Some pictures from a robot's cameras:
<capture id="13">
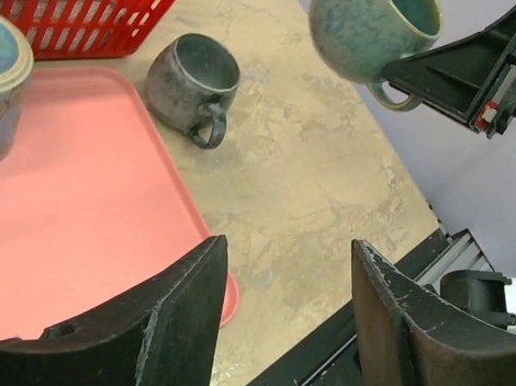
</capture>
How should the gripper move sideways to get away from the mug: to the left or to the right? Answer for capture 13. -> left
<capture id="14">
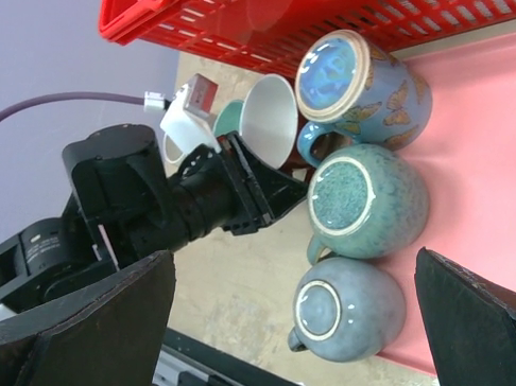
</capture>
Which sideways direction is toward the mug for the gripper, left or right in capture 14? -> right
